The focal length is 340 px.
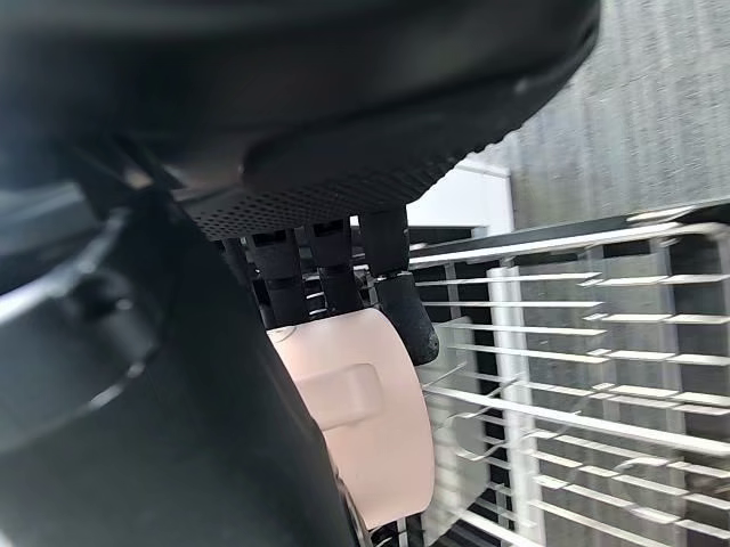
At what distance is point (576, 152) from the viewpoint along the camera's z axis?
1.846 feet

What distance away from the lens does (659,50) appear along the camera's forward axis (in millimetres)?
471

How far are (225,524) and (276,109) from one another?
2.57 inches

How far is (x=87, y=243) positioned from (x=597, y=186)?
0.662m

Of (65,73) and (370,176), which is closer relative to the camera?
(65,73)

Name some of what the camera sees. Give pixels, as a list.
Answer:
- rack wires [592,342]
- mug [366,400]

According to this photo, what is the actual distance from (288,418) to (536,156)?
2.235 ft

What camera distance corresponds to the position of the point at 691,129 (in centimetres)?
45.2

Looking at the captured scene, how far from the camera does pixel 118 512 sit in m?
0.047

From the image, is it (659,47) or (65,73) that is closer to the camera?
(65,73)

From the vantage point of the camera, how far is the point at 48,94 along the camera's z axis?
0.123ft

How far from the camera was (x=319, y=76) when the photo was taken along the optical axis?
0.159ft

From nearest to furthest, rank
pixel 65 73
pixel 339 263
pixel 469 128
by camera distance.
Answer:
pixel 65 73 < pixel 469 128 < pixel 339 263

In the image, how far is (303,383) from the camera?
0.309 ft

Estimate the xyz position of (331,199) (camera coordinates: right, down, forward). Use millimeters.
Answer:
(-7, -19, 77)

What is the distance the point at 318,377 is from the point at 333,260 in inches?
2.05

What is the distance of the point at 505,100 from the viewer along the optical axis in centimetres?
5.7

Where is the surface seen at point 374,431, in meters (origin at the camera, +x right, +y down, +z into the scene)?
(0.003, 0.042, 0.098)
